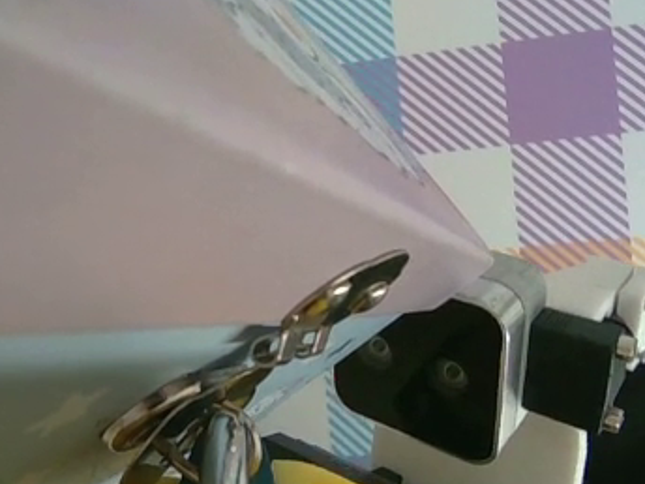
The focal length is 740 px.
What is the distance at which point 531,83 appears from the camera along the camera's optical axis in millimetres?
657

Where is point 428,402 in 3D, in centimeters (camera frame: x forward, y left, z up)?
(16.8, -2.3, -3.5)

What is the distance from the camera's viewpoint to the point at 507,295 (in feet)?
0.505

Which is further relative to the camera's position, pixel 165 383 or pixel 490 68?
pixel 490 68

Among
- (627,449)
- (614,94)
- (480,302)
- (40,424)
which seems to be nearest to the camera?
(40,424)

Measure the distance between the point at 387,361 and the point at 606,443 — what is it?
0.316ft

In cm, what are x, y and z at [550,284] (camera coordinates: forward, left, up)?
(17.2, -5.0, -0.9)

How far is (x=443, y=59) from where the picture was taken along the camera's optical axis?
0.662 m

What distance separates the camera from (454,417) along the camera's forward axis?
0.543 feet

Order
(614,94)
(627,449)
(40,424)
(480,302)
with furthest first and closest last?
(614,94) → (627,449) → (480,302) → (40,424)

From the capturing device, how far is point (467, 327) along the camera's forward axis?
0.155m

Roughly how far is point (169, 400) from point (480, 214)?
0.611 metres

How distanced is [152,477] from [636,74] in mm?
655

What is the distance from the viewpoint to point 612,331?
0.514 ft

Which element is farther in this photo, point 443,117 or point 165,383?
point 443,117

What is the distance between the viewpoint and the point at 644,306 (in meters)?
0.171

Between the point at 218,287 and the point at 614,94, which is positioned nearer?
the point at 218,287

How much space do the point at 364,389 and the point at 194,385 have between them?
10.4 cm

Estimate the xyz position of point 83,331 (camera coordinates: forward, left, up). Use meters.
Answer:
(0.055, 0.018, -0.007)

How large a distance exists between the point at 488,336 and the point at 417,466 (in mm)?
54

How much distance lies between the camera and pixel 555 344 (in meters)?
0.157

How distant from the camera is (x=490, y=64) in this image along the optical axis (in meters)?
0.659
